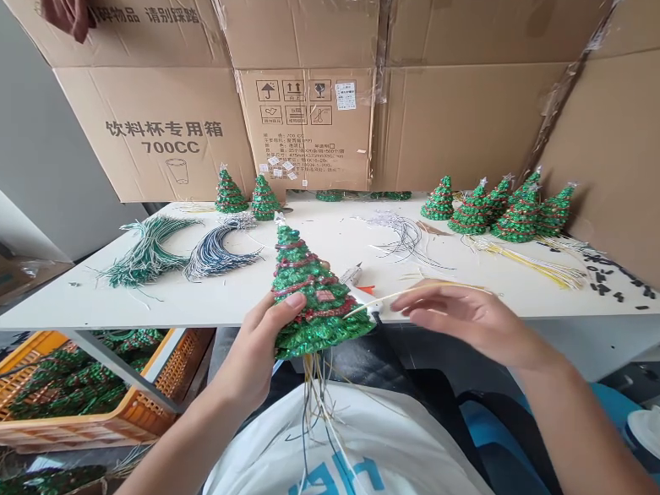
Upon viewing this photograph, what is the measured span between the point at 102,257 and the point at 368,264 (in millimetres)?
583

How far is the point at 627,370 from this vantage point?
2.263 feet

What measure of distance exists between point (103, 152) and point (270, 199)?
554 mm

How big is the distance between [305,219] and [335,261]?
28.0cm

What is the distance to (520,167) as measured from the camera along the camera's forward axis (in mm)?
784

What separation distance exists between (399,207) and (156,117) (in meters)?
0.807

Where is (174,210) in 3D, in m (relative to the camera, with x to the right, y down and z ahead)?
(-0.475, -0.156, 0.837)

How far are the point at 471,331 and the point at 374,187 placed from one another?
2.366 feet

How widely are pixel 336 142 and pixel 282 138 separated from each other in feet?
0.540

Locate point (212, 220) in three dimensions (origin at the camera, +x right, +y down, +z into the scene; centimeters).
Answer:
(-34.6, -11.3, 80.8)

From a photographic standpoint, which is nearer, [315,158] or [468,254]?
[468,254]

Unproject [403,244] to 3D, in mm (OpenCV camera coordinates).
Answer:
(189, -12, 674)

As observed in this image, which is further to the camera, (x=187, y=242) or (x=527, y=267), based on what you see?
(x=187, y=242)

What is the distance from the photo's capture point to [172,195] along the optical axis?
91.5cm

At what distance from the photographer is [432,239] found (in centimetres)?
70.0

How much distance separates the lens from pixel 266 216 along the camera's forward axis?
0.791 m

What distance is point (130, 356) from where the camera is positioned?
3.690 feet

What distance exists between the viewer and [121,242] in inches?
26.86

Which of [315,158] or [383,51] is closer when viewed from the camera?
[383,51]

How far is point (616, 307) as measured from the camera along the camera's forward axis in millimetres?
495

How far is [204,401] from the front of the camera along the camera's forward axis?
242mm
